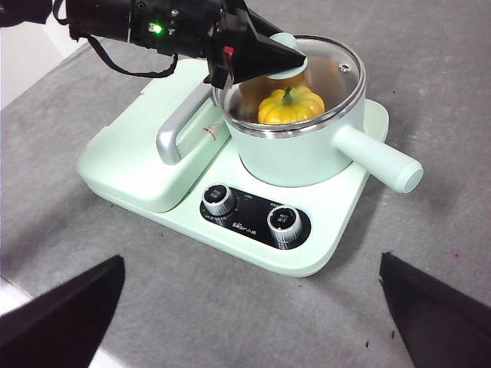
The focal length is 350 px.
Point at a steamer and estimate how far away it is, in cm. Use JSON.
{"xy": [291, 157], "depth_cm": 34.8}
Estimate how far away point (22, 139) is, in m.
0.69
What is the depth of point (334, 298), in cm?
35.6
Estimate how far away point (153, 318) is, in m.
0.39
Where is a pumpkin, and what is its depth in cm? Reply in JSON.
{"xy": [291, 106], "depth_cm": 39.8}
